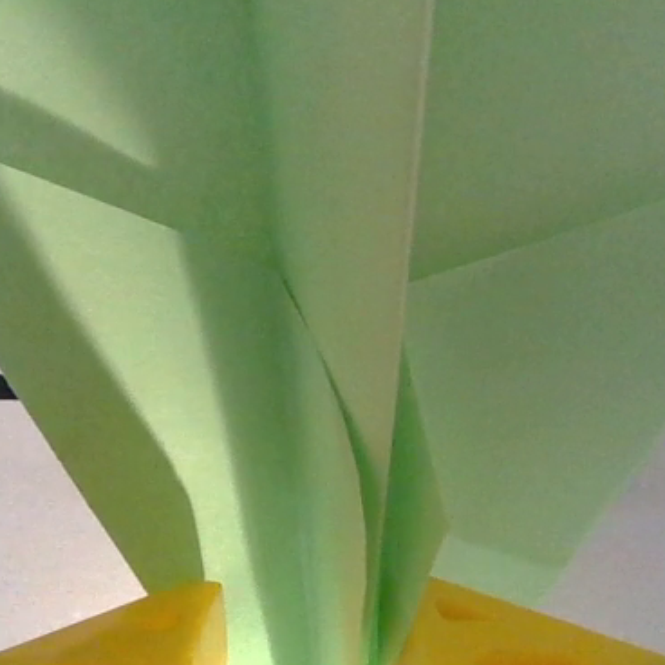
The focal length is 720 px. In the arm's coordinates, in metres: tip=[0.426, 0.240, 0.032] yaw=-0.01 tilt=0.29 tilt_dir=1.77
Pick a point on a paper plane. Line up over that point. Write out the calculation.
Paper plane: pixel (306, 273)
Going straight down, the gripper lands at: (304, 599)
Gap right in the image ≈ 0.001 m
Gap up in the image ≈ 0.044 m
Image right, in the arm's axes = (cos(yaw), sin(yaw)) = (cos(-0.01), sin(-0.01)) = (1.000, -0.010)
Image up, in the arm's axes = (-sin(yaw), cos(yaw)) = (0.010, 1.000)
Move = gap right × image right + gap up × image up = 0.001 × (1.000, -0.010) + 0.044 × (0.010, 1.000) = (0.001, 0.044) m
Target = tip + move = (0.426, 0.240) + (0.001, 0.044) = (0.427, 0.284) m
Length of the move = √(0.001² + 0.044²) = 0.044 m
Lined up before the move (within 0.02 m)? 0.044 ≥ 0.02, so no
